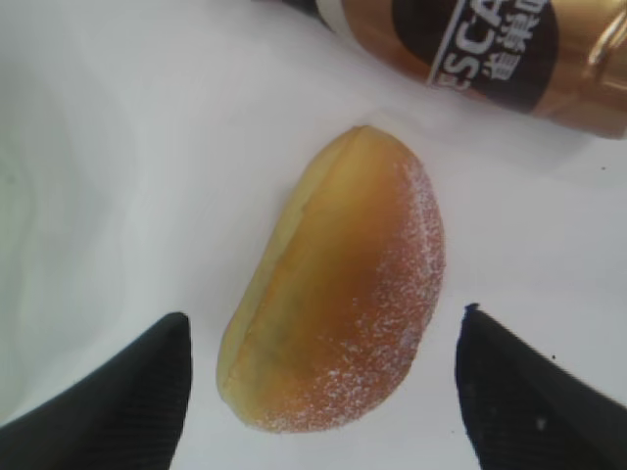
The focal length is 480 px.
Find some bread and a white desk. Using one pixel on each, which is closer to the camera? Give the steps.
Bread: at (338, 295), depth ≈ 14.0 cm
White desk: at (128, 147), depth ≈ 20.5 cm
Depths: 14.0 < 20.5
Closer: bread
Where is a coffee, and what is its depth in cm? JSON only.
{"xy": [490, 50], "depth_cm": 13.0}
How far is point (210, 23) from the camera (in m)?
0.190
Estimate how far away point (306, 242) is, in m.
0.144
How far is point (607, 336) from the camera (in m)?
0.192
